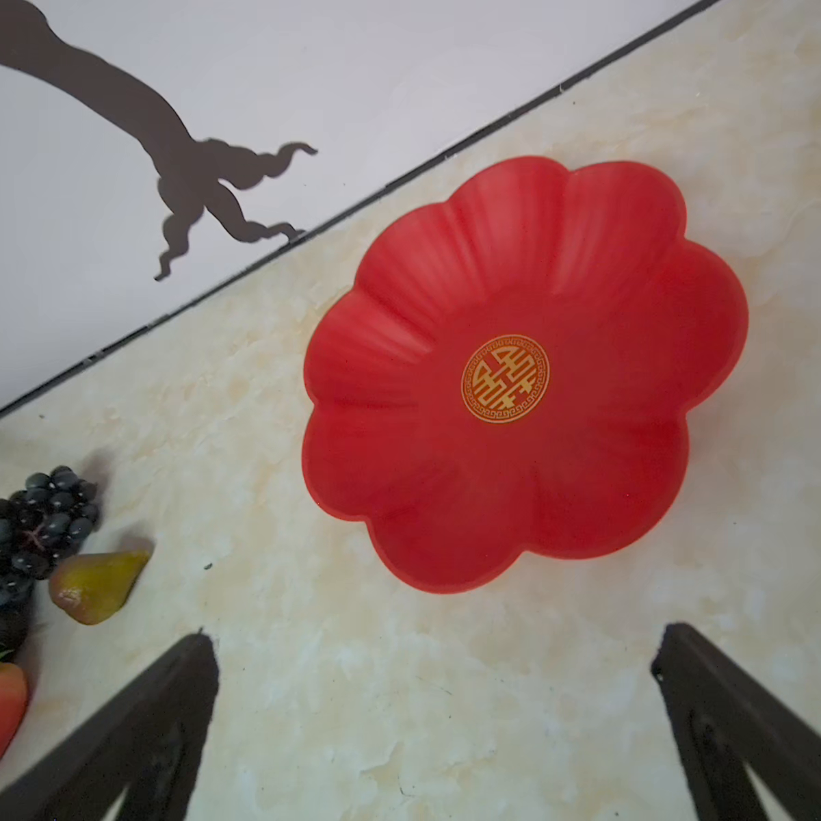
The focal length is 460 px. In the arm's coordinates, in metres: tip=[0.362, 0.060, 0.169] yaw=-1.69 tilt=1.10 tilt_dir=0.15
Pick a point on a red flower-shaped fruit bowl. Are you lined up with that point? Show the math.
Red flower-shaped fruit bowl: pixel (415, 455)
Going straight down, the gripper lands at: (596, 690)
Error right in the picture ≈ -0.091 m
Error up in the picture ≈ 0.122 m
Picture right, in the arm's axes = (cos(yaw), sin(yaw)) = (cos(-1.69), sin(-1.69)) = (-0.119, -0.993)
Picture up, in the arm's axes = (-sin(yaw), cos(yaw)) = (0.993, -0.119)
Move = error right × picture right + error up × picture up = -0.091 × (-0.119, -0.993) + 0.122 × (0.993, -0.119) = (0.132, 0.076) m
New position = tip + move = (0.362, 0.060) + (0.132, 0.076) = (0.494, 0.136) m
Distance to move = √(0.132² + 0.076²) = 0.152 m
Lined up (within 0.02 m)? 0.152 ≥ 0.02, so no
